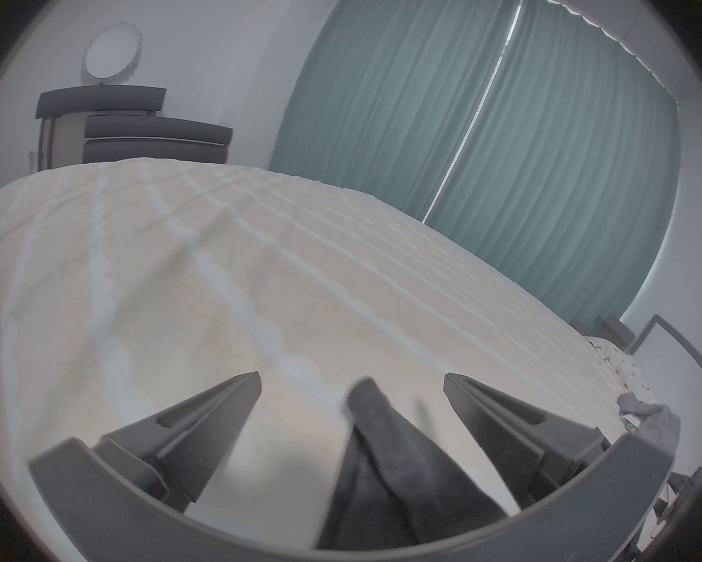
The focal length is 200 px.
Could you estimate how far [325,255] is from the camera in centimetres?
22.3

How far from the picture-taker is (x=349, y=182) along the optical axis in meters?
1.510

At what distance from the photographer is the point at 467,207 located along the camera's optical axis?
1.156 meters

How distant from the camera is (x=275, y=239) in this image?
0.209 metres

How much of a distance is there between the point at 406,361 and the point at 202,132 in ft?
6.487

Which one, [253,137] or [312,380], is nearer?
[312,380]

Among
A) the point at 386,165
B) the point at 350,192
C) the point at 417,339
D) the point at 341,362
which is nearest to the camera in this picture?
the point at 341,362

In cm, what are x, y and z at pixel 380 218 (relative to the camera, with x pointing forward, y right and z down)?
(57.1, 8.8, -18.3)

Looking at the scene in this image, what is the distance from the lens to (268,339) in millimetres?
108

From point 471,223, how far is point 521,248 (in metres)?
0.378

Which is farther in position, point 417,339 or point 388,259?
point 388,259

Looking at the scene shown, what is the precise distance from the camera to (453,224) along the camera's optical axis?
1230mm

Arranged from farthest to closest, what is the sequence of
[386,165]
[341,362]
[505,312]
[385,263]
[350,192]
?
[386,165] → [350,192] → [505,312] → [385,263] → [341,362]

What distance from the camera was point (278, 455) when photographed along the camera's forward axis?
6.2 cm

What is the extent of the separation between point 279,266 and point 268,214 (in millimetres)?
135

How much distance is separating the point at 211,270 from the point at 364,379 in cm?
13.0

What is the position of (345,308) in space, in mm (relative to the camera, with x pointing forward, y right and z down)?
(160, -5, 22)

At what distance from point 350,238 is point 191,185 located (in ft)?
0.897

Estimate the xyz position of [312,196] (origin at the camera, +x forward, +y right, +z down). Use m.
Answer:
(0.470, -0.094, -0.208)

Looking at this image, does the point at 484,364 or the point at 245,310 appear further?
the point at 484,364

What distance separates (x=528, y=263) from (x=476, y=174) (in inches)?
26.67

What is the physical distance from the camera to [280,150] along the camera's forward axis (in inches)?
68.66

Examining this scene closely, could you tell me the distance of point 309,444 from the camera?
0.234ft
